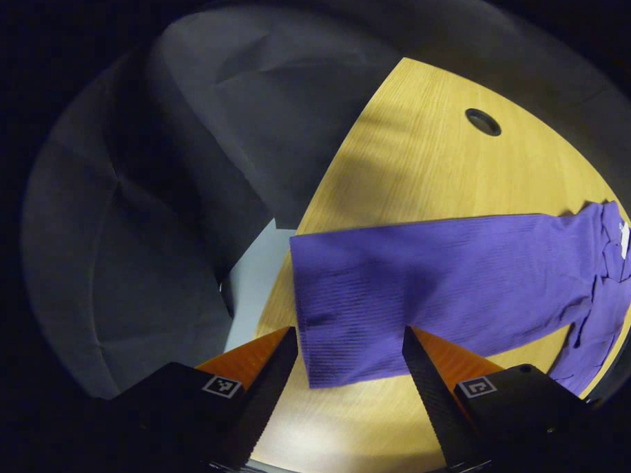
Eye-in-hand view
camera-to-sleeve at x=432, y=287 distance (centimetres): 15.0
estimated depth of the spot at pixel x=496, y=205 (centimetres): 16.5
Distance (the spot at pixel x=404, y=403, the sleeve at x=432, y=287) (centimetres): 13.0
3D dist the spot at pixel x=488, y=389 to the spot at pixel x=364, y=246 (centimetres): 13.4
